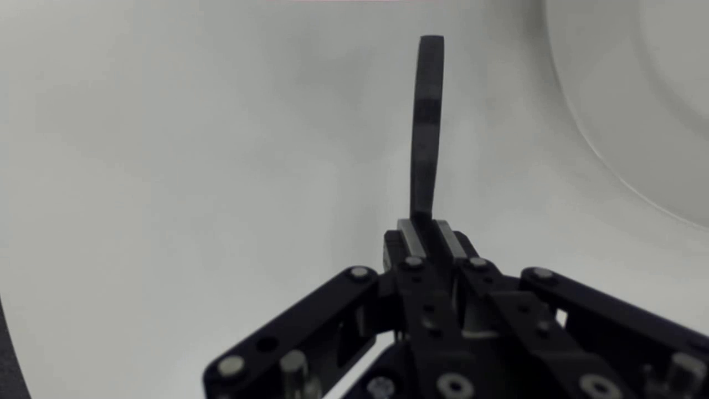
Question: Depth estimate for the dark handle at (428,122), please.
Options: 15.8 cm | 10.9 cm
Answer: 15.8 cm

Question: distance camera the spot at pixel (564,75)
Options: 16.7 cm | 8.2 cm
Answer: 16.7 cm

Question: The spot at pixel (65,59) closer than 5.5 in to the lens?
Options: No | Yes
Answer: No

